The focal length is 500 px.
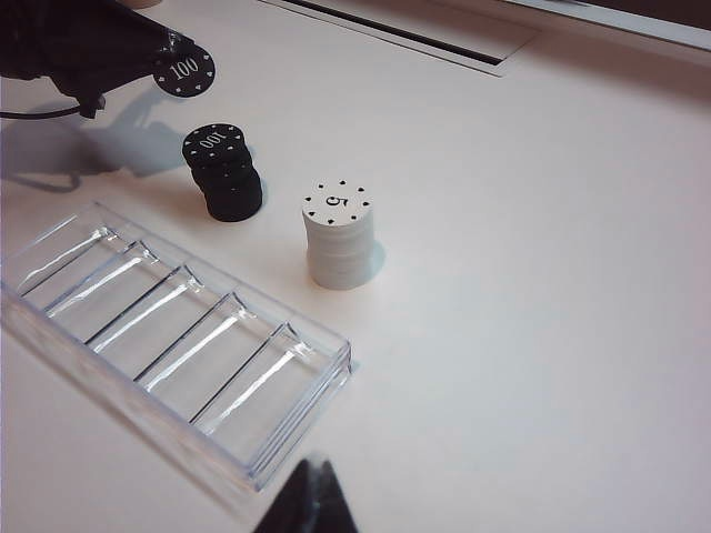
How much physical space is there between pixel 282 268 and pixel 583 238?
19.3 cm

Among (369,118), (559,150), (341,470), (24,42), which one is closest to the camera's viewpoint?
(341,470)

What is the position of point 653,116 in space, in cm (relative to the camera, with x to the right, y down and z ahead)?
(23.7, -12.1, 41.2)

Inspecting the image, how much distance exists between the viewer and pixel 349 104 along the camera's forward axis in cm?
45.2

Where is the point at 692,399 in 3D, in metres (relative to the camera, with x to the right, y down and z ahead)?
(0.160, 0.065, 0.246)

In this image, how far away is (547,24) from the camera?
0.537 m

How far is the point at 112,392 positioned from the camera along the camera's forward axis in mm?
267

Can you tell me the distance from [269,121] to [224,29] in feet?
0.694

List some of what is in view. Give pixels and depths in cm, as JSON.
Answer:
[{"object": "chip", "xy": [186, 72], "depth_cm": 32.5}, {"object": "box", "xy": [168, 334], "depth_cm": 29.0}]

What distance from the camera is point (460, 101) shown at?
444 millimetres

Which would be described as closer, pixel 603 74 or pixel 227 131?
pixel 227 131

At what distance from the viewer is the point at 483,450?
0.771 ft

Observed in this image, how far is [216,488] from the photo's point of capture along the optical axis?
0.230 meters

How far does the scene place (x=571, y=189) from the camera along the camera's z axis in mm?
356

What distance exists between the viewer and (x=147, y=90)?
488 millimetres

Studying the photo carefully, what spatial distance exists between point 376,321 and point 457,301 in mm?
49

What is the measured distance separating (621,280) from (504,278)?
0.067 meters

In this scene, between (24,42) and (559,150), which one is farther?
(559,150)
